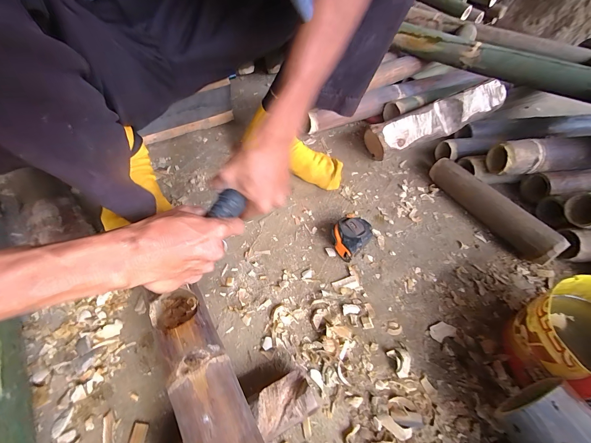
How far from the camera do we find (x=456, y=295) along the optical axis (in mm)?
410

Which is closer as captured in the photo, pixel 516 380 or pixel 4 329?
pixel 4 329

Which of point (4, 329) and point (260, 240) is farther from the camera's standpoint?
point (260, 240)

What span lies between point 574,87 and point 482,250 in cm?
42.9

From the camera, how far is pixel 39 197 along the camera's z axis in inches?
15.67

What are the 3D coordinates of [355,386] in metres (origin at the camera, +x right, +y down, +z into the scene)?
(0.071, 0.195, 0.330)

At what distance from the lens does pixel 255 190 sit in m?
0.310

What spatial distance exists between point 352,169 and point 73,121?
0.481 metres

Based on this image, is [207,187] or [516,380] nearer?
[516,380]

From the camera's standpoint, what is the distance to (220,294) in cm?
39.6

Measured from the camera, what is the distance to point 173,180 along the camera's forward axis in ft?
1.771

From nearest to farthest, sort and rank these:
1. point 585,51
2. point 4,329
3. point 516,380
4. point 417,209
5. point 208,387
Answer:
point 208,387 < point 4,329 < point 516,380 < point 417,209 < point 585,51

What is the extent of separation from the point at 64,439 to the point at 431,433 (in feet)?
1.257

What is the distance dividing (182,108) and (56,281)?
1.520 feet

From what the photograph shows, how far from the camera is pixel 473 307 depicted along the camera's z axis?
0.399m

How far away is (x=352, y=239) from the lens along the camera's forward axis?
0.435m

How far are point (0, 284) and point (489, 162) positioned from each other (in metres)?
0.664

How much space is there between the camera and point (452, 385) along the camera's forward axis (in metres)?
0.336

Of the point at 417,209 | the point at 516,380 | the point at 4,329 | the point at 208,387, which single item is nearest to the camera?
the point at 208,387

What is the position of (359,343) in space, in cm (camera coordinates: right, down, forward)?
(8.3, 15.7, 36.2)

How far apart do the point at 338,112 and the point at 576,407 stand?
1.527ft

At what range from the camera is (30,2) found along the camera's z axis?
143 millimetres

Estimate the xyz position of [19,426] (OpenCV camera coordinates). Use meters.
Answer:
(-0.250, 0.186, 0.254)
